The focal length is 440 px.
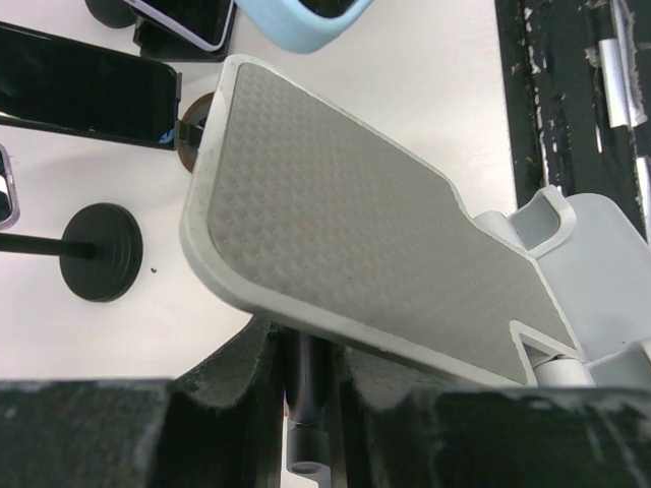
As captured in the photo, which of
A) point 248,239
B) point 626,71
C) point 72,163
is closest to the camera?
point 248,239

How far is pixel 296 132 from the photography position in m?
0.089

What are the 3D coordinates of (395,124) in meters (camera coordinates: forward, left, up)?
(0.391, -0.061, 0.106)

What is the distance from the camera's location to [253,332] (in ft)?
0.331

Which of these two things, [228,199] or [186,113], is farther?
[186,113]

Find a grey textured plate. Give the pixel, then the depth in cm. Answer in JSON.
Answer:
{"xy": [342, 219], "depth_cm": 8.4}

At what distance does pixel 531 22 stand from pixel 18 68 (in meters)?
0.399

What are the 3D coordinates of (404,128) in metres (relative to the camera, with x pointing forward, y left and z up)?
(0.388, -0.069, 0.101)

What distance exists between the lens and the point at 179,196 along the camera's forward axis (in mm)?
463

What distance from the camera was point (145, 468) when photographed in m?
0.030

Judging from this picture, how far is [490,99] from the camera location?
36.6 cm

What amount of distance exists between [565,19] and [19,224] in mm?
629

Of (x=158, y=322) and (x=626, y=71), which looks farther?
(x=158, y=322)

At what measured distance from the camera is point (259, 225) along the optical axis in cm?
7.1

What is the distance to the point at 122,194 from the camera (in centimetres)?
49.0

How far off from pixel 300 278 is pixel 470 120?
0.342 meters

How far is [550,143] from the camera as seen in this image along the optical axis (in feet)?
1.138

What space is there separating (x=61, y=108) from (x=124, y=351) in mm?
261
